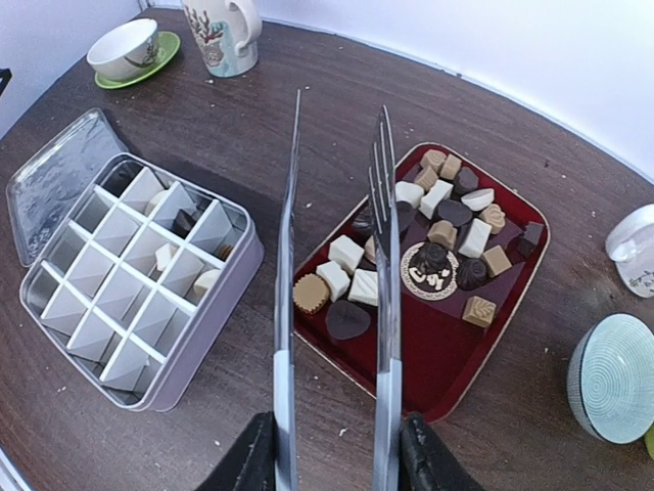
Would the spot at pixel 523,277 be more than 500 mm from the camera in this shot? no
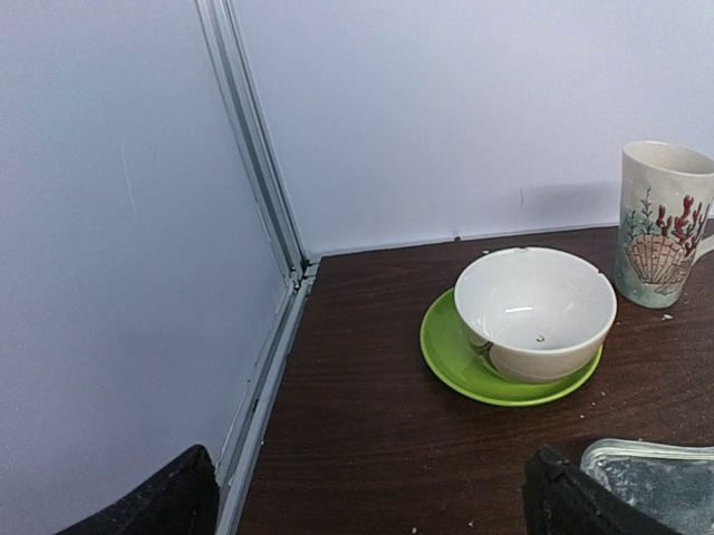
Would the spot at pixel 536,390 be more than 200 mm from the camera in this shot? yes
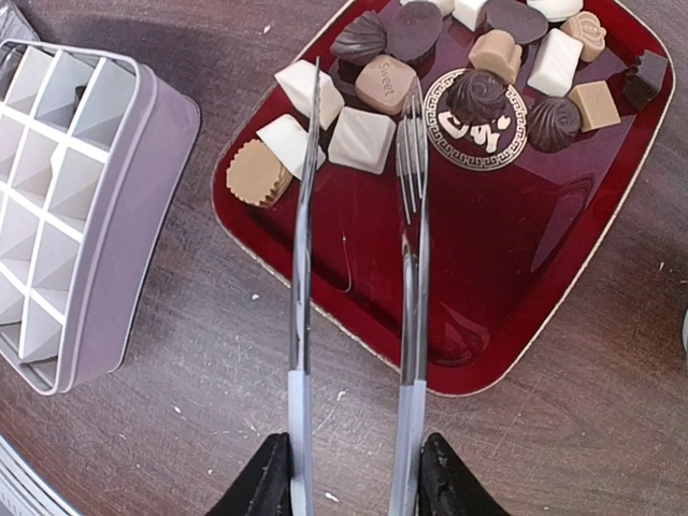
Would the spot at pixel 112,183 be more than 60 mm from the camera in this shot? yes
